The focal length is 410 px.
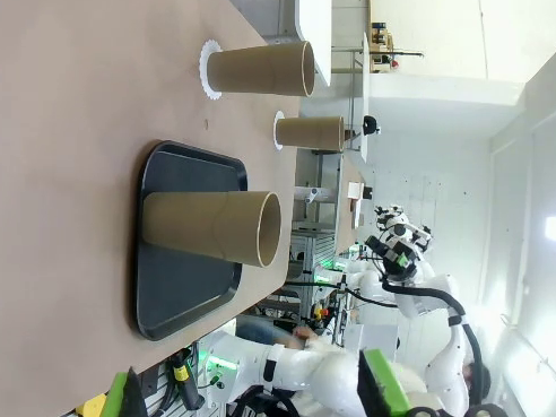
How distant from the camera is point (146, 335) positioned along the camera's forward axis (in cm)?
48.8

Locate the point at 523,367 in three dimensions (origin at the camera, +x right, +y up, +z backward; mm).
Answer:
(2210, -1398, -3008)

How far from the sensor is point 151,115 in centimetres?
48.7

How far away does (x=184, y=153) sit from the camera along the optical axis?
561mm

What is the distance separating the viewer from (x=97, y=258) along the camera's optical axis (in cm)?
41.1

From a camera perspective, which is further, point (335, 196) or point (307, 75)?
point (335, 196)

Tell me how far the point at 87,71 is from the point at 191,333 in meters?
0.438

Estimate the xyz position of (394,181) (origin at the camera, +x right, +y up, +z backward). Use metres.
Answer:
(1.284, 0.298, -4.375)

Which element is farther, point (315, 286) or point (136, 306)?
point (315, 286)

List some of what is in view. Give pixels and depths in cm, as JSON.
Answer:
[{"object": "tray", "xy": [190, 287], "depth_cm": 61.8}]

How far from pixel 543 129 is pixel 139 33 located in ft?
12.798

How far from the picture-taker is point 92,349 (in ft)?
1.330

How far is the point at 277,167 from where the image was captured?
101.6cm

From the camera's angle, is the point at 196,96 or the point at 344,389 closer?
the point at 196,96

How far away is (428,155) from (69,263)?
14.356 ft

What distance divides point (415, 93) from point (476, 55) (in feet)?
2.537

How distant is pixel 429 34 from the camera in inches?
144.65

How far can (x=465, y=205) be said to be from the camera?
13.817 ft
